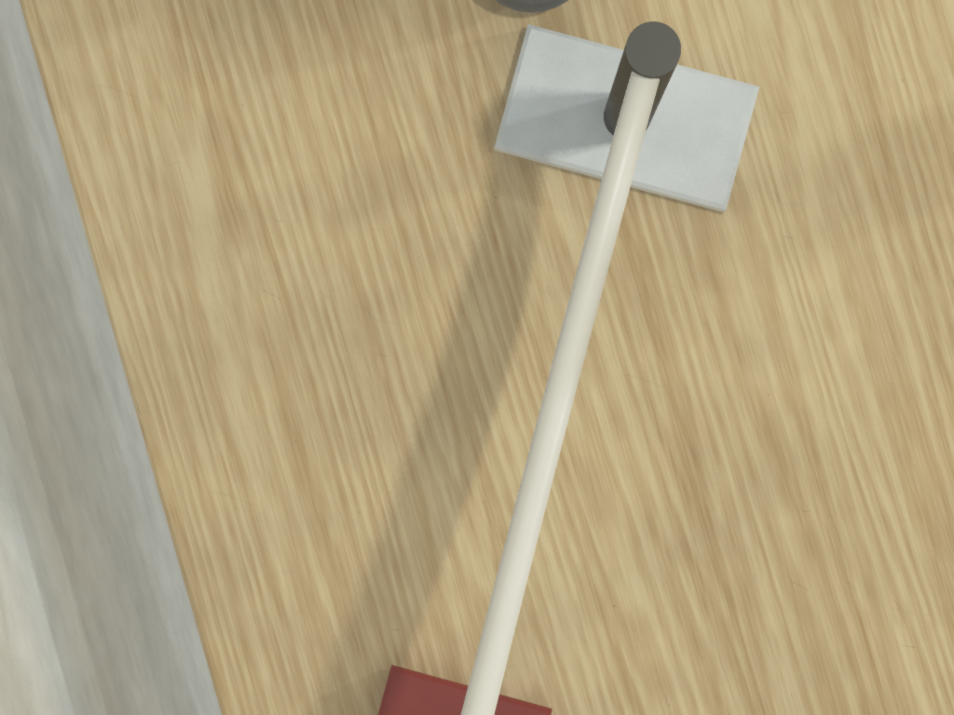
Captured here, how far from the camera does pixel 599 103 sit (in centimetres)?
145.0

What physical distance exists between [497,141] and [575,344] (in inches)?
9.71

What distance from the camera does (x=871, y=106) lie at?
4.808 ft

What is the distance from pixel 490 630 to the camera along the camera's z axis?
3.757ft

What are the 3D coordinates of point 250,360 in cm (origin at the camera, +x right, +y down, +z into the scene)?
(-10.6, 0.2, 146.0)

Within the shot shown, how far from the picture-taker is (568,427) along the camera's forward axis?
145.8 cm

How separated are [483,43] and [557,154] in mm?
66

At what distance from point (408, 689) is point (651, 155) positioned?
10.69 inches

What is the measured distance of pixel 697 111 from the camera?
145.0 cm

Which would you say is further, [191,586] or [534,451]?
[191,586]

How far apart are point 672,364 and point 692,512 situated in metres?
0.070

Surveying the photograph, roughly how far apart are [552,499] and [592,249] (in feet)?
0.800

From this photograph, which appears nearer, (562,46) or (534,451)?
(534,451)

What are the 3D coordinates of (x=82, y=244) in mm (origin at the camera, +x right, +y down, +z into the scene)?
(-271, -78, 2140)

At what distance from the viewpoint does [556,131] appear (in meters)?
1.450

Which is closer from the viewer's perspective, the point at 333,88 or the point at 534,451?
the point at 534,451

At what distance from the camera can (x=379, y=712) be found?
143.8 cm

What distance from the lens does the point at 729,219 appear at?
4.799ft

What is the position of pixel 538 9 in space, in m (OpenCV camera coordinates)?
(0.028, -0.160, 1.435)

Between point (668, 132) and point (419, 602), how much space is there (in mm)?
248

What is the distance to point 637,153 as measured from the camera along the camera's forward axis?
4.092 feet
